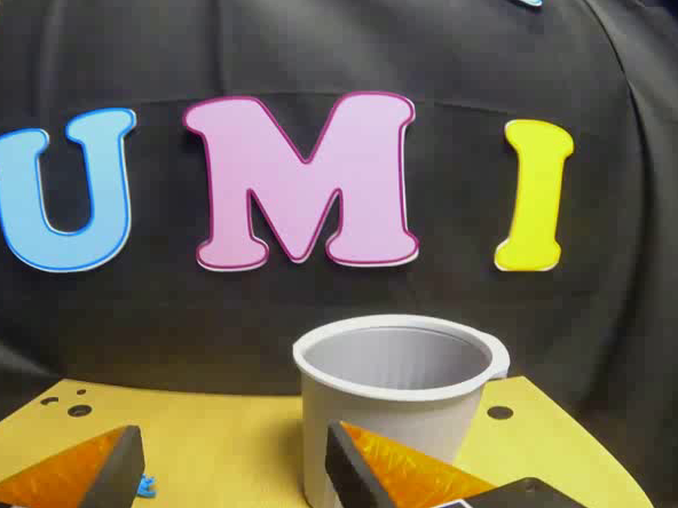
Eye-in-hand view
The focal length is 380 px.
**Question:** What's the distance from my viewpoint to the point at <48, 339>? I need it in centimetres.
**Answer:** 57.5 centimetres

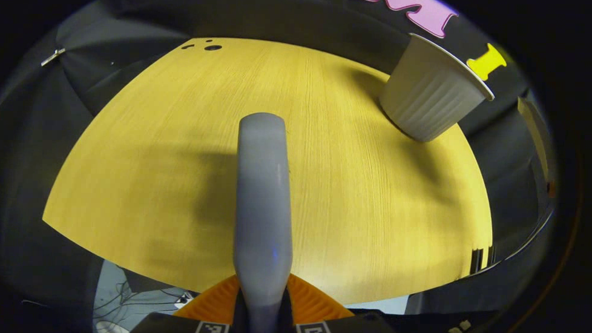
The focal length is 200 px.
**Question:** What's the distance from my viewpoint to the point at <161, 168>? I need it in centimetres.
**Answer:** 21.5 centimetres

